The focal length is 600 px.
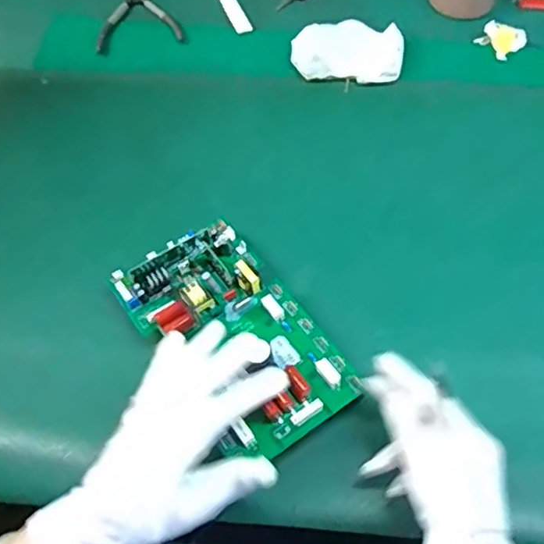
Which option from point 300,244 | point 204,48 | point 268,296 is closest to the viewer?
point 268,296

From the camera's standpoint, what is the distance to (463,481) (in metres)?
0.377

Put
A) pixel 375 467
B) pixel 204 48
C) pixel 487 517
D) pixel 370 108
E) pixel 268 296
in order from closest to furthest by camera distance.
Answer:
1. pixel 487 517
2. pixel 375 467
3. pixel 268 296
4. pixel 370 108
5. pixel 204 48

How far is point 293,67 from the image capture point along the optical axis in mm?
734

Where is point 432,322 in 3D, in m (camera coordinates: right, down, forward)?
(0.148, 0.047, 0.533)

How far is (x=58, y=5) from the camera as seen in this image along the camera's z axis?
83.1 cm

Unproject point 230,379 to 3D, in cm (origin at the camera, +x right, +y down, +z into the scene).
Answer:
(-2.8, 7.7, 42.7)

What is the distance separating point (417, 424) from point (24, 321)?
36.7cm

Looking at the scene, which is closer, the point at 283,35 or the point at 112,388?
the point at 112,388

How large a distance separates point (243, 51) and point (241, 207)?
253 mm

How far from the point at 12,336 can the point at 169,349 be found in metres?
0.197

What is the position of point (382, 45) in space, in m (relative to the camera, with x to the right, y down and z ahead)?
(0.135, -0.272, 0.722)

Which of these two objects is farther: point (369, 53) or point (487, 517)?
point (369, 53)

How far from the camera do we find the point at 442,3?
2.588 feet

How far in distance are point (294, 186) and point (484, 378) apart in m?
0.271

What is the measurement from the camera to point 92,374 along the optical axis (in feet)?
1.856

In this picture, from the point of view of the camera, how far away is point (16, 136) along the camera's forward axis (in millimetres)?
701

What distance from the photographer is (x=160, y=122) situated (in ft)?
2.288

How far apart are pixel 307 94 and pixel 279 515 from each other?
0.473 meters

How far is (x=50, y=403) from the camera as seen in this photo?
562 mm

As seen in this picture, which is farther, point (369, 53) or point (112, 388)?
point (369, 53)

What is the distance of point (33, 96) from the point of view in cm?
73.4

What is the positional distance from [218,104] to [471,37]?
1.118 feet
